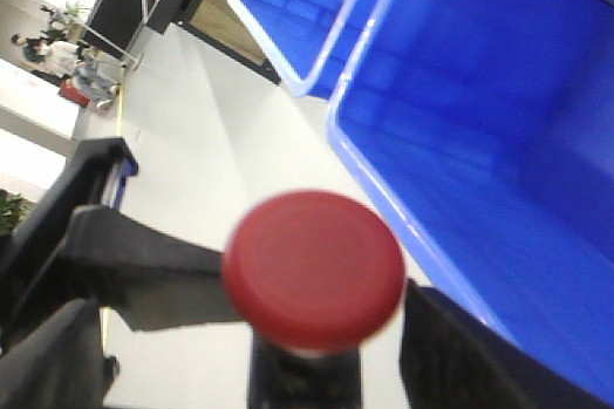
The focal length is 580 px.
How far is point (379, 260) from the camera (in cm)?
12.0
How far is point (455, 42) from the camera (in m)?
0.390
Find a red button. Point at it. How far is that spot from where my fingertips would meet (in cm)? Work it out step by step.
Where the fingertips would meet: pixel (255, 335), depth ≈ 11.7 cm
Red button: pixel (315, 270), depth ≈ 11.9 cm
Ahead = object depth − fingertip depth = 11.9 − 11.7 = 0.2 cm
Right of the fingertips ≈ 1.3 cm
Down from the fingertips ≈ -1.3 cm
Straight-line distance = √(ahead² + right² + down²) = √(0.2² + 1.3² + (-1.3)²) = 1.8 cm
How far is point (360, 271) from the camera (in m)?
0.118
